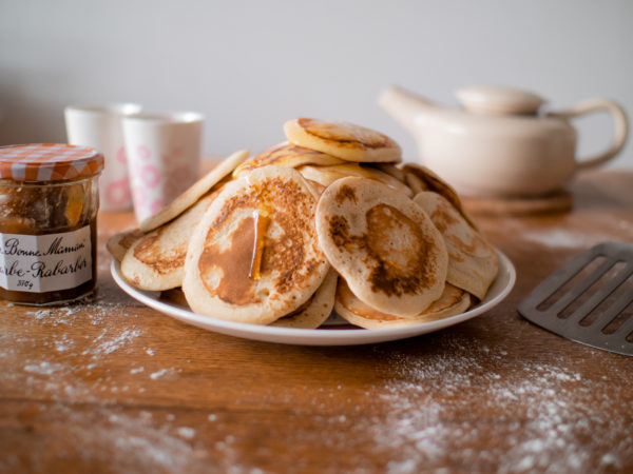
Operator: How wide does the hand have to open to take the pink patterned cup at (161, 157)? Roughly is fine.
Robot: around 7 cm
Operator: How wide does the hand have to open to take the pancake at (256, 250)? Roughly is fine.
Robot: around 10 cm
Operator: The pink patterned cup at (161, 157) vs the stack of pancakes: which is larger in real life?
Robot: the stack of pancakes
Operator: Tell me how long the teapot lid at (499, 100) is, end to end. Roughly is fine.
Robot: around 9 cm
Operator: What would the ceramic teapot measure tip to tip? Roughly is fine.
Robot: around 25 cm
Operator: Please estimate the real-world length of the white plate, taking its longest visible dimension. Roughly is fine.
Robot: around 22 cm
